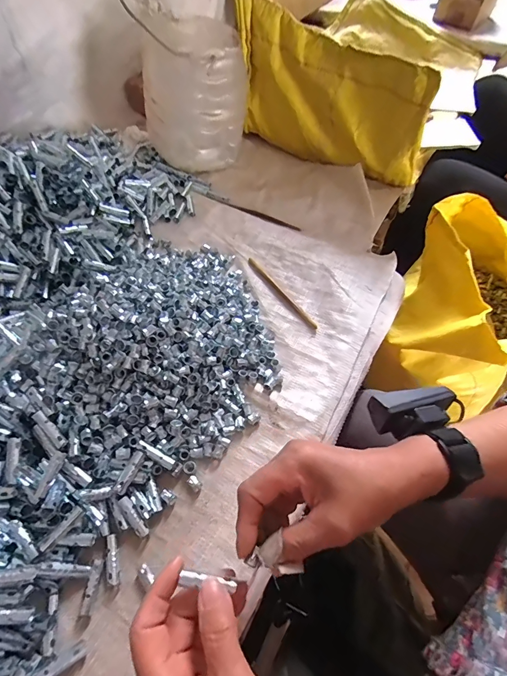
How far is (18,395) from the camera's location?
0.346 meters

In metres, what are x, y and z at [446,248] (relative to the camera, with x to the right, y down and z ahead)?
(0.288, -0.134, 0.536)

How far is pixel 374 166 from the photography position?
594 millimetres

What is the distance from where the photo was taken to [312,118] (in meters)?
0.588

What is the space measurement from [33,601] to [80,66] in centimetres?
71.3

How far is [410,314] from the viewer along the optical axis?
582mm

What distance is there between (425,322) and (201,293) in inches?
13.97

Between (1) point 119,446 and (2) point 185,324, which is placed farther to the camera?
(2) point 185,324

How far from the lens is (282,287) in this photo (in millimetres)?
492

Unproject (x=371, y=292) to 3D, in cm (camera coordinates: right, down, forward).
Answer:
(16.0, -6.1, 48.4)

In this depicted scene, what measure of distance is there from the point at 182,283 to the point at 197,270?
46 millimetres

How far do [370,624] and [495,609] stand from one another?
10.53 inches

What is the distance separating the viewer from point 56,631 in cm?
27.6

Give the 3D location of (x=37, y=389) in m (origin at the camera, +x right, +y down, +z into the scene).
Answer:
(-0.211, 0.051, 0.356)

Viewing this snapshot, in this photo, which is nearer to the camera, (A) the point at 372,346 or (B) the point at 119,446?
(B) the point at 119,446

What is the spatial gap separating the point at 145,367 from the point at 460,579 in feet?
1.251

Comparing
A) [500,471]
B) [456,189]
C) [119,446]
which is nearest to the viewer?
[500,471]

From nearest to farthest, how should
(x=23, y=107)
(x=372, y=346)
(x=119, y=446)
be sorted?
(x=119, y=446), (x=372, y=346), (x=23, y=107)

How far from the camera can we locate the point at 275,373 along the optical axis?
0.423 meters

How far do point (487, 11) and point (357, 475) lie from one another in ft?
3.703

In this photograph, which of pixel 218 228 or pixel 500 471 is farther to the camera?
pixel 218 228

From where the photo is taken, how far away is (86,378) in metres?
0.355

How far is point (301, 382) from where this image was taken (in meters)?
0.413
